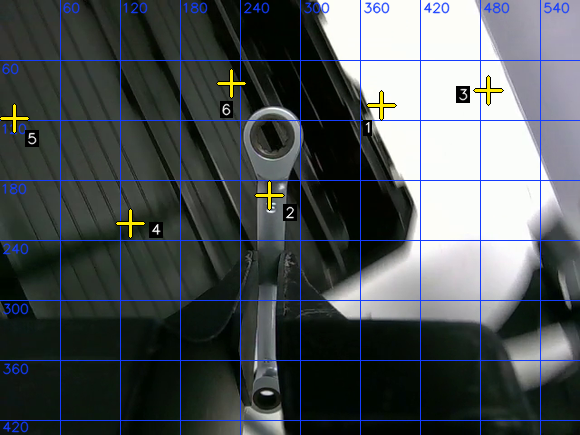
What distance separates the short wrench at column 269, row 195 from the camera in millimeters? 138 millimetres
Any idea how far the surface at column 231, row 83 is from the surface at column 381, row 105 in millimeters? 311 millimetres
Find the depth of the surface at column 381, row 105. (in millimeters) 511 millimetres
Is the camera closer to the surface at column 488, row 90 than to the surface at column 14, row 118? No
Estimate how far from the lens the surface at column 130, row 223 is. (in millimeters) 200 millimetres
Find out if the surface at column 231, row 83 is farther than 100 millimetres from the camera Yes
